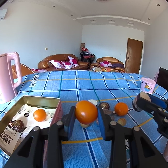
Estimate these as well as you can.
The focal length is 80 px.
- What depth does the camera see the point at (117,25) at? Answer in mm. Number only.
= 3109
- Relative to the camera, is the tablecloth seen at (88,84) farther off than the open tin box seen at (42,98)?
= yes
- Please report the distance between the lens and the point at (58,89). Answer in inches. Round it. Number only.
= 14
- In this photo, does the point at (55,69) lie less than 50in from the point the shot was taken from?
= no
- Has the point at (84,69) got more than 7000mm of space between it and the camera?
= no
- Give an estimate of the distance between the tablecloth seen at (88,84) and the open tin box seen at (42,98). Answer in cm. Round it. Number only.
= 24
